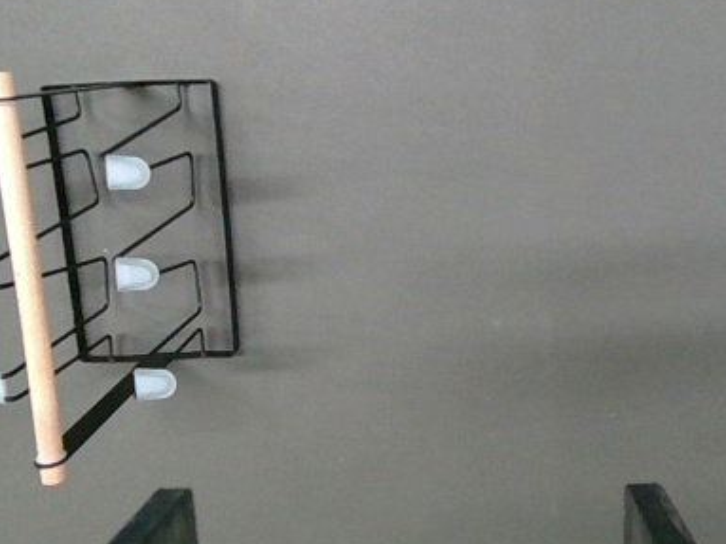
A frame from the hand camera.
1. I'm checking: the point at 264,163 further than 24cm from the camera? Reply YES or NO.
YES
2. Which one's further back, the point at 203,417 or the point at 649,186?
The point at 203,417 is deeper.
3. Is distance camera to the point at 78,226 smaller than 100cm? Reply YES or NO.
YES
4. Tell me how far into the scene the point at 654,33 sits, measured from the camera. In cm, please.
Roughly 53.4cm from the viewpoint.
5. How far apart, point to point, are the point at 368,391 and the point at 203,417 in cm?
I get 14.6cm.
